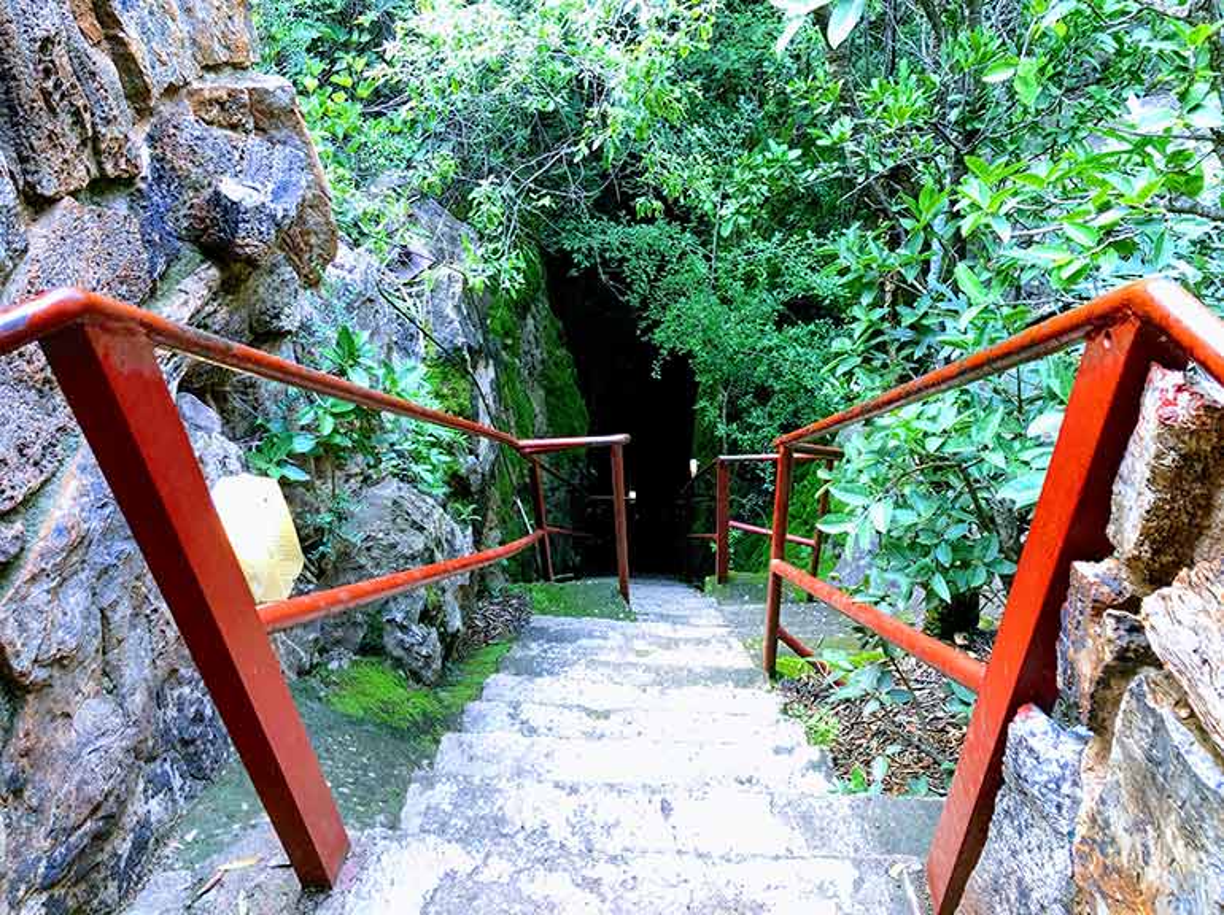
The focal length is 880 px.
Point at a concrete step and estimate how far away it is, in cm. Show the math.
Position in the image: (670, 818)
Edge pixels: (407, 809), (932, 828)
Apparent span = √((932 - 407)² + (828 - 809)²) = 525 px
Real span ≈ 101.9 cm
Depth = focal length × real span / apparent span = 880 × 101.9 / 525 = 170.8 cm
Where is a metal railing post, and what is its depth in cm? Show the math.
Position in the image: (199, 577)
Edge pixels: (85, 324), (333, 882)
Apparent span = √((333 - 85)² + (882 - 324)²) = 611 px
Real span ≈ 80.2 cm
Depth = focal length × real span / apparent span = 880 × 80.2 / 611 = 115.5 cm
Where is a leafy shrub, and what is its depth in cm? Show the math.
Position in the image: (360, 426)
Edge pixels: (264, 424), (461, 436)
Apparent span = √((461 - 264)² + (436 - 424)²) = 197 px
Real span ≈ 58.4 cm
Depth = focal length × real span / apparent span = 880 × 58.4 / 197 = 260.9 cm
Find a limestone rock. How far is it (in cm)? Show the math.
Position in the image: (244, 173)
Edge pixels: (188, 92), (320, 278)
Apparent span = √((320 - 188)² + (278 - 92)²) = 228 px
Real span ≈ 52.9 cm
Depth = focal length × real span / apparent span = 880 × 52.9 / 228 = 204.2 cm
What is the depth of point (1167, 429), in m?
0.945
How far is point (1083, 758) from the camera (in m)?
1.059
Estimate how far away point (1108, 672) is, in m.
1.021
